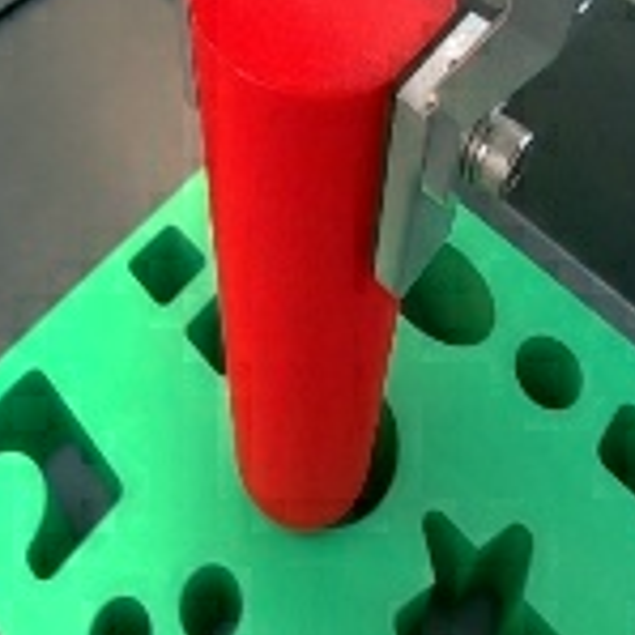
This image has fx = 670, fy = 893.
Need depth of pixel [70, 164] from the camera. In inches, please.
Approx. 14.9in

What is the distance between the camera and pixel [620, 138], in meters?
Approx. 0.317m

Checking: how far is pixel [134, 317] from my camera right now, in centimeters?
Approx. 27.7cm

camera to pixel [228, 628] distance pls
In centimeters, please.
Approx. 26.0cm

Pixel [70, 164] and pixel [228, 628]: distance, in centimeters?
Approx. 22.6cm

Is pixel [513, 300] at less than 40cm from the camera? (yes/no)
Yes

